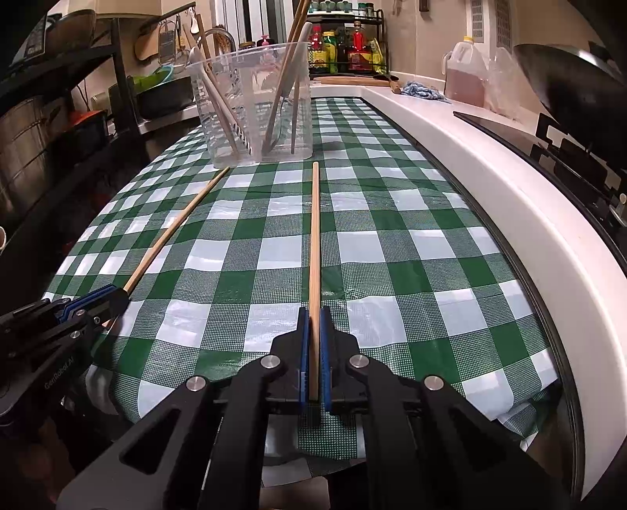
The photo places the white counter at (490,164) at a depth of 15.2 cm.
Given the holder at (254,106) and the surface at (478,395), the farther one from the lens is the holder at (254,106).
The distance of the holder at (254,106) from the surface at (287,265) is about 20.9 cm.
Measured from the camera, the surface at (284,199) sits behind the surface at (322,241) by 4.3 cm.
In this image, the depth of the surface at (287,265) is roughly 16.1 cm.
The depth of the surface at (463,255) is 15.6 cm.
The surface at (457,190) has a depth from the camera of 22.2 cm.
The camera is separated from the surface at (370,315) by 13.0 cm.
